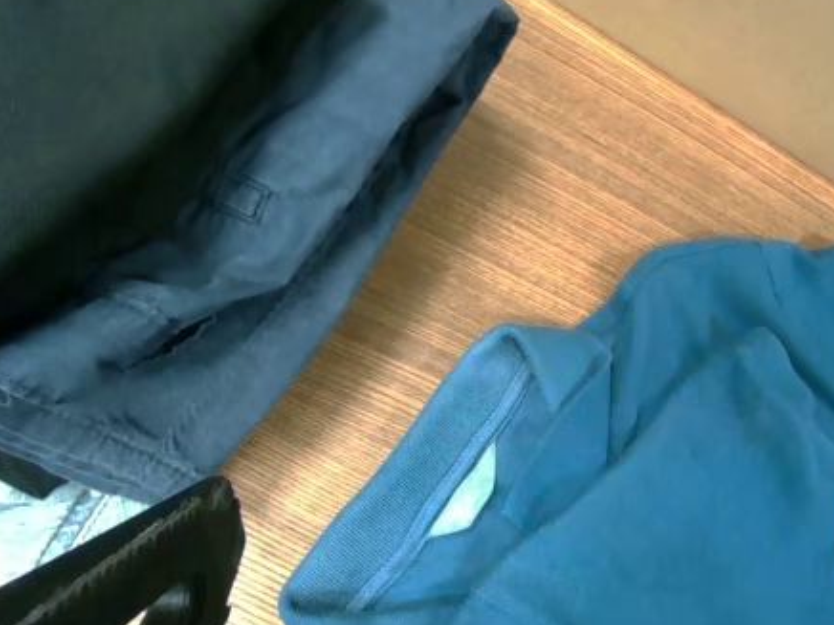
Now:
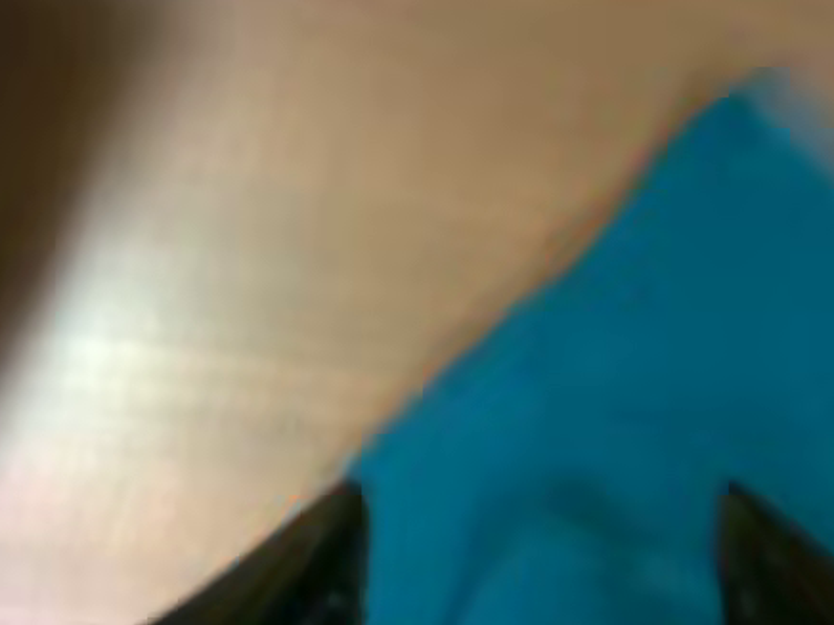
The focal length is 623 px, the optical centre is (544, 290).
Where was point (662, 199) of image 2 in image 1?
[816, 408]
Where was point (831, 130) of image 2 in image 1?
out of view
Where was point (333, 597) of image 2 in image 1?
on the gripper
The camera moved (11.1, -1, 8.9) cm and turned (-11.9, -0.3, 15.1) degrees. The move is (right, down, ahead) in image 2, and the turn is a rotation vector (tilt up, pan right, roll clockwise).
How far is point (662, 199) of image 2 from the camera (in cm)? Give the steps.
In image 1: (816, 408)
Lens distortion: small
With the camera's turn undone = (816, 408) rotated by (11.9, 0.3, -15.1) degrees = (823, 204)
Parallax in x = 823 - 662 = 161 px
Pixels from centre = 823 - 544 = 279 px
Depth = (focal length * move right - pixels from centre * move ahead) / parallax = (623 * 11.1 - 279 * 8.9) / 161 = (6915.3 - 2483.1) / 161 = 4432.2 / 161 = 27.5 cm
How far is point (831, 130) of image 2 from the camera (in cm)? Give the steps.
In image 1: out of view, so can't triangulate
Estimated depth ~ 29.9 cm
